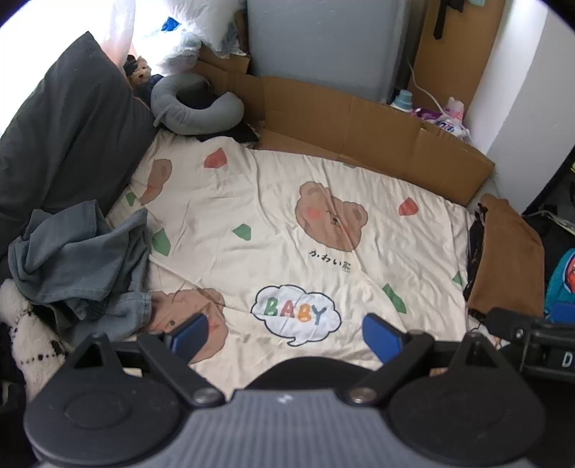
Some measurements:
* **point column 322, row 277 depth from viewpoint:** 0.56 m.
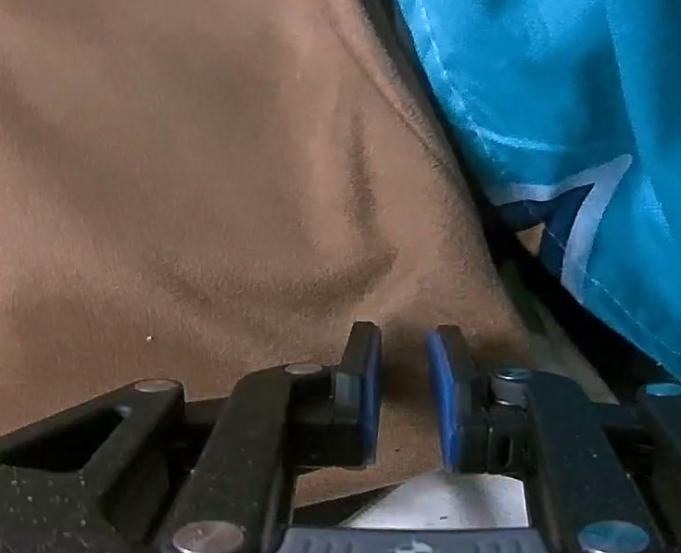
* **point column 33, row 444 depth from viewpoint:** 0.07 m.
